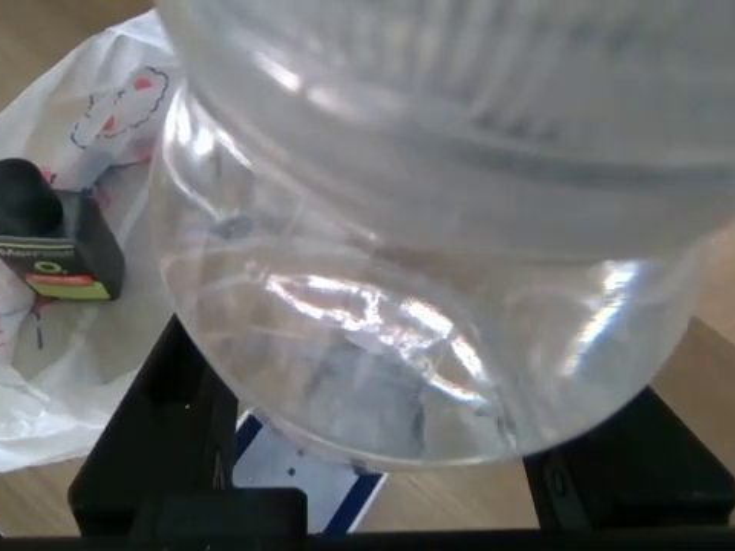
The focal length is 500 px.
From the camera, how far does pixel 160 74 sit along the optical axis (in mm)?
348

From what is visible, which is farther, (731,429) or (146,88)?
(731,429)

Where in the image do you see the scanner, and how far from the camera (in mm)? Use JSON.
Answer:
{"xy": [296, 475], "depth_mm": 292}

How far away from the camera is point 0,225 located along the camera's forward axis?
26.4cm

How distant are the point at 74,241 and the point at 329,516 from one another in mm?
223

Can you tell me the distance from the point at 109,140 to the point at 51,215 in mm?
116

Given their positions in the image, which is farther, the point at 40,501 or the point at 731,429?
the point at 731,429

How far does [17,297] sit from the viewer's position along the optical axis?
0.332 m

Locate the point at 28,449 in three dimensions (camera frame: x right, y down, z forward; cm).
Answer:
(-18.9, 9.7, 25.7)

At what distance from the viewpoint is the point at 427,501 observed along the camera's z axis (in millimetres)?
360

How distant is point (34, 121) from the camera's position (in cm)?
31.3

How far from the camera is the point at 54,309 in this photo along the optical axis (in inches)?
13.59

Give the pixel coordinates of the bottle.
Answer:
(444, 262)

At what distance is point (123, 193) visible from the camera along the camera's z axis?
1.258ft

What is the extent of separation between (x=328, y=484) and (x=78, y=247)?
0.685 feet

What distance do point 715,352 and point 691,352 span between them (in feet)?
0.083

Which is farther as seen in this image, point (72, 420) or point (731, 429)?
point (731, 429)

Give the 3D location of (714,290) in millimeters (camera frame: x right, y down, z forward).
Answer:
(293, 12, 451)

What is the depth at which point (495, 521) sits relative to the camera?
1.207ft
